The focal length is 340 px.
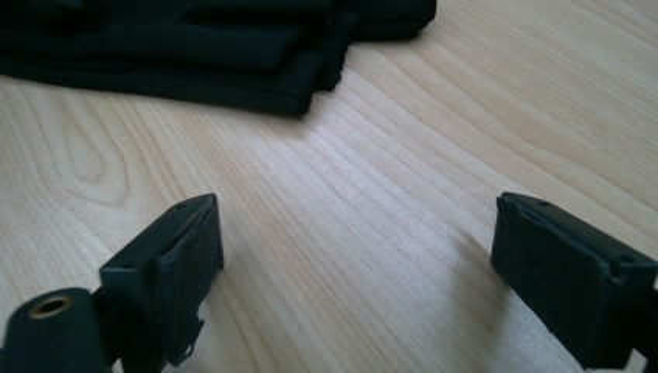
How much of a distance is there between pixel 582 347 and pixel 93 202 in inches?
5.28

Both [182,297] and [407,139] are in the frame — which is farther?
[407,139]

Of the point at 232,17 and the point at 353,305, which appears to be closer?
the point at 353,305

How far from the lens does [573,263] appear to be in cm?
6.4

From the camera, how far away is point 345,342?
9.1cm

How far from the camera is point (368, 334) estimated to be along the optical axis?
3.62 inches

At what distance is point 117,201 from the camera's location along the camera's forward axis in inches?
4.30

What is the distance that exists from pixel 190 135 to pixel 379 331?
9.2cm

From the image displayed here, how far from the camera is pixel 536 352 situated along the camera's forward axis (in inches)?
3.58

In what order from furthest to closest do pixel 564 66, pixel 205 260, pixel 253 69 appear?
pixel 564 66
pixel 253 69
pixel 205 260

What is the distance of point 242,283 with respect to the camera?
9.8 centimetres

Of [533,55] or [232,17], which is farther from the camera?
[533,55]

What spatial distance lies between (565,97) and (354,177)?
0.097 m

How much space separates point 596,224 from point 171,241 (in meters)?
0.127

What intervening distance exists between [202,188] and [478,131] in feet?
0.335

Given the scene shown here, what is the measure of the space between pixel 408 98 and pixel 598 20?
0.366 ft

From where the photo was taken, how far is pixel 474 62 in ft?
0.474

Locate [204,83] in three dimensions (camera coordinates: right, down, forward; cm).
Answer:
(-4.5, -3.8, 12.2)

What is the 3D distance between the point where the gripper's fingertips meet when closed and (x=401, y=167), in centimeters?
2.3

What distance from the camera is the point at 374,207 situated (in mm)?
110

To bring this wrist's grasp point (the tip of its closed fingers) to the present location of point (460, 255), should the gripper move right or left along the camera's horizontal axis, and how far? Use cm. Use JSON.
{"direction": "right", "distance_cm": 3.2}

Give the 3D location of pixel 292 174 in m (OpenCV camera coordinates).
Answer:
(-0.012, -0.004, 0.115)

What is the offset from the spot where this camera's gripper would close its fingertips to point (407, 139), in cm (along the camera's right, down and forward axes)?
(2.0, -2.6, 1.2)

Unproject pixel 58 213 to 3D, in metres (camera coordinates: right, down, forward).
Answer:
(-0.086, 0.008, 0.106)

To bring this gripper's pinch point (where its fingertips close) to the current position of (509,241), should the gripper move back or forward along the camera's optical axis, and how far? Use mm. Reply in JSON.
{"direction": "back", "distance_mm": 30}

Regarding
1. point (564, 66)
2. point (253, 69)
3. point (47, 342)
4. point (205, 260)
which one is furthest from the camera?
point (564, 66)

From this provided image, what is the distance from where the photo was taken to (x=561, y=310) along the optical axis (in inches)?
2.67
